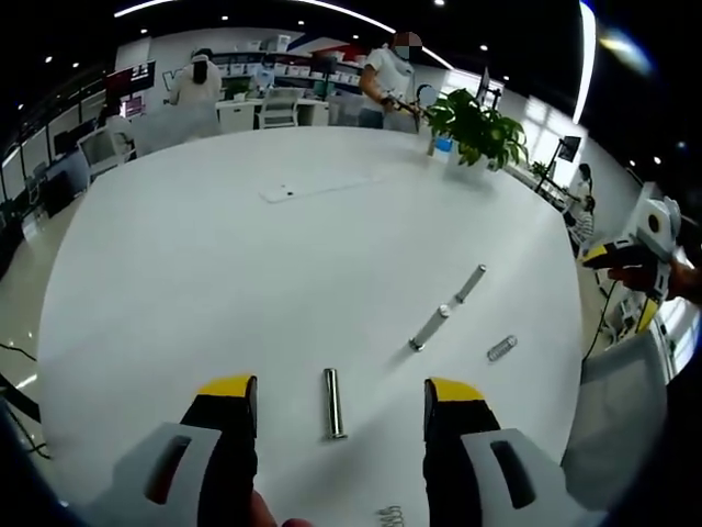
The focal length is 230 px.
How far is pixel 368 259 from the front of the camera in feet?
0.946

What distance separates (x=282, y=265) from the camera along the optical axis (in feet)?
0.841

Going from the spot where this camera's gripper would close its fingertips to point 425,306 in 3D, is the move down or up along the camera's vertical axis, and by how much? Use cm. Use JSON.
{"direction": "up", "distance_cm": 2.2}

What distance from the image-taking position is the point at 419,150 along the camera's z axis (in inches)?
33.99

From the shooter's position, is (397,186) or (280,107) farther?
(280,107)

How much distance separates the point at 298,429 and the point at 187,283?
18.6 centimetres

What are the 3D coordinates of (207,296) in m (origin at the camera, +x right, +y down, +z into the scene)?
(-0.140, 0.023, 0.206)

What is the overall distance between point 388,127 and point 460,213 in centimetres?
110.7

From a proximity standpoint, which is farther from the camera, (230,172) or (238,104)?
(238,104)

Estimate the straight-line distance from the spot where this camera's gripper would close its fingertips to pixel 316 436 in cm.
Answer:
6.9

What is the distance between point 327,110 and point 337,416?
3285 millimetres

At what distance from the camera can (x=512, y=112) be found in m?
3.256

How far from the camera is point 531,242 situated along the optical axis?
0.478m

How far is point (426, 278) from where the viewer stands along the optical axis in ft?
0.932

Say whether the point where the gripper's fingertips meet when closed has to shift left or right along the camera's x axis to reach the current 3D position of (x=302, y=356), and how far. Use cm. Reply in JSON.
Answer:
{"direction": "left", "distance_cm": 4.0}

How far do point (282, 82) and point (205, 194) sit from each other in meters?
5.564

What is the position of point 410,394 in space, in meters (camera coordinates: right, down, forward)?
(0.056, 0.103, 0.175)

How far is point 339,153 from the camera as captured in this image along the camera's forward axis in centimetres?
61.0

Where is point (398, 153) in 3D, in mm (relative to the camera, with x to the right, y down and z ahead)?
(196, -445, 756)

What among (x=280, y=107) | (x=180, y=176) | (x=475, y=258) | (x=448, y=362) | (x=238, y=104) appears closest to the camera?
(x=448, y=362)

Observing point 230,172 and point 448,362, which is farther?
point 230,172

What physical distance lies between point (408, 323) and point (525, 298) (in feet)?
0.809

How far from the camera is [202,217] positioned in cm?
29.4

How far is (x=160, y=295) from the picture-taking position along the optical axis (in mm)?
191

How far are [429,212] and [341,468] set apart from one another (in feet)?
1.428

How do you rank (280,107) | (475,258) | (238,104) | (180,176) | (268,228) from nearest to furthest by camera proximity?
(268,228) < (475,258) < (180,176) < (238,104) < (280,107)

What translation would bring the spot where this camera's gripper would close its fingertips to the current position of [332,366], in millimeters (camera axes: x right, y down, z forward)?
(-14, 18, 69)
